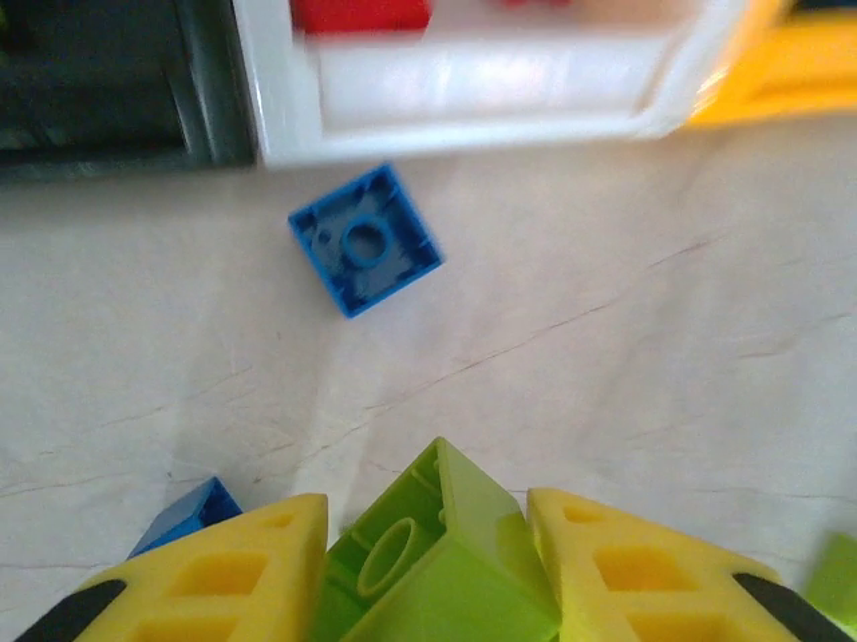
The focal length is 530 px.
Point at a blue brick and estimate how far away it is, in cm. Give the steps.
Pixel: (364, 240)
Edges: (314, 269), (417, 214)
Size in pixels = √((417 - 314)² + (269 - 214)²) = 117 px
Actual size ≈ 3.2 cm
Depth = focal length · actual size / size in pixels = 530 · 3.2 / 117 = 14.5 cm
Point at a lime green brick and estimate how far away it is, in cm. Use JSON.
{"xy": [442, 569], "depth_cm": 7.0}
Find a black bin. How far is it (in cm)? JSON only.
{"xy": [94, 80], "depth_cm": 10.8}
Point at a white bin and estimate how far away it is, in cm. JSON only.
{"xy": [468, 86], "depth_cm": 12.9}
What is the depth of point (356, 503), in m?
0.166
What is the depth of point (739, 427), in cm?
19.6
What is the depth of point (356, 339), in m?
0.165
